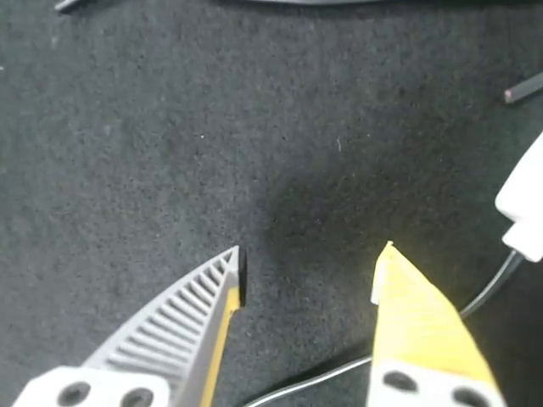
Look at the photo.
Query: is the spot at pixel (278, 379) closer than 0.2 m to the camera
True or false?
Result: True
Query: Distance from the spot at pixel (209, 36) to the spot at pixel (278, 379)?
Result: About 0.124 m, straight-line.
Query: Depth estimate for the spot at pixel (258, 44), please.
Result: Approximately 0.126 m.
Query: What's the depth to the spot at pixel (219, 139)?
Result: The depth is 0.132 m.
Query: How far is the spot at pixel (219, 139) from the spot at pixel (168, 134)?
Result: Somewhere around 0.018 m.
Query: how far away is the spot at pixel (274, 310) from the camera in this shot
Result: 0.140 m from the camera.
